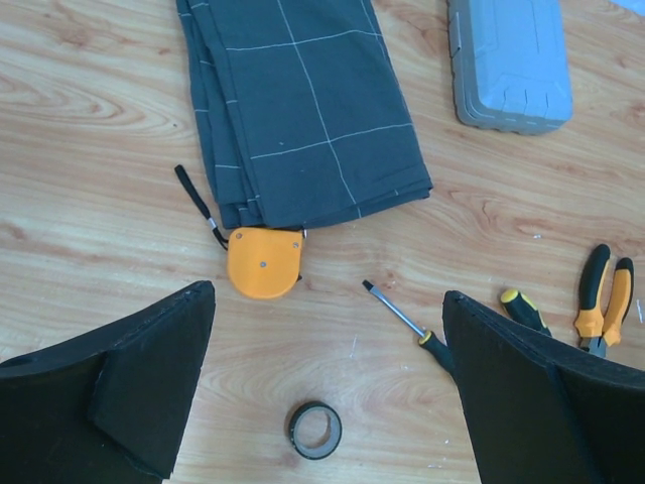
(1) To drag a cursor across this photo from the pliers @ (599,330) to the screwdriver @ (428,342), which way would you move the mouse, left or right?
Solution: Left
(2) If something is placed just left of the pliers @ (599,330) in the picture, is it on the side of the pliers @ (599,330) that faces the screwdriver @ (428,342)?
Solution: Yes
